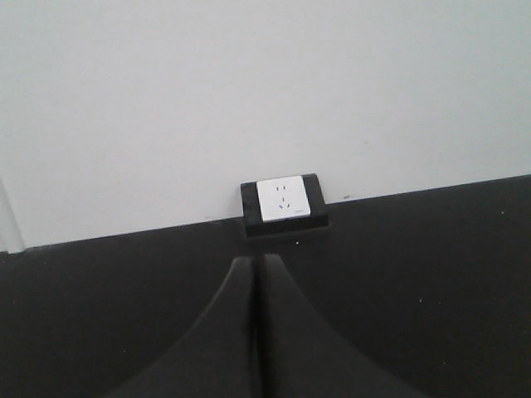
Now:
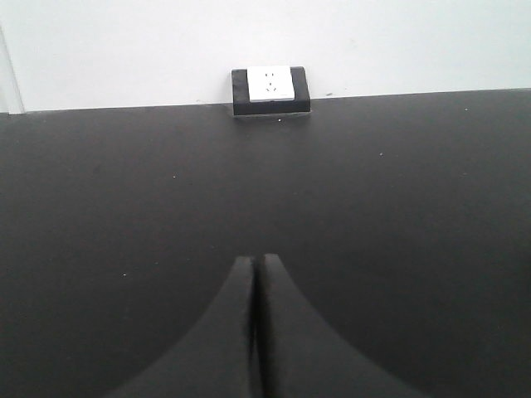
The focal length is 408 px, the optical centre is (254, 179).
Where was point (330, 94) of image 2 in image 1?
[348, 197]
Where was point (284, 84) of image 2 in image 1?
[298, 197]
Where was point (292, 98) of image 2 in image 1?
[308, 214]
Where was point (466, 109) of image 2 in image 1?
[502, 211]
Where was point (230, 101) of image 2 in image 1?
[241, 216]
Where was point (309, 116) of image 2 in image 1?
[327, 233]
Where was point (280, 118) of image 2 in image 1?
[297, 240]
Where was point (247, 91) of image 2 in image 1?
[259, 209]
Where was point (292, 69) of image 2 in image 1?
[304, 178]
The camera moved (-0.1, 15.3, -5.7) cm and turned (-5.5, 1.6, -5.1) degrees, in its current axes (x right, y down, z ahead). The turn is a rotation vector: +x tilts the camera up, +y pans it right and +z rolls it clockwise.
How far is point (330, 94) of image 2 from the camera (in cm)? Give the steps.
In image 1: (348, 197)
Lens distortion: small
With the camera's turn undone = (348, 197) rotated by (5.5, -1.6, 5.1) degrees = (336, 166)
Disparity in y = 166 − 94 = 72 px
Pixels from centre = 166 − 179 = -13 px
Depth = (focal length × move down − pixels from centre × move ahead) ÷ disparity = (408 × 15.3 − (-13) × (-5.7)) ÷ 72 = (6242.4 − 74.1) ÷ 72 = 6168.3 ÷ 72 = 85.7 cm
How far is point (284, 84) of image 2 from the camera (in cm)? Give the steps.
In image 1: (298, 197)
Lens distortion: small
With the camera's turn undone = (298, 197) rotated by (5.5, -1.6, 5.1) degrees = (286, 161)
Disparity in y = 161 − 84 = 77 px
Pixels from centre = 161 − 179 = -18 px
Depth = (focal length × move down − pixels from centre × move ahead) ÷ disparity = (408 × 15.3 − (-18) × (-5.7)) ÷ 77 = (6242.4 − 102.6) ÷ 77 = 6139.8 ÷ 77 = 79.7 cm
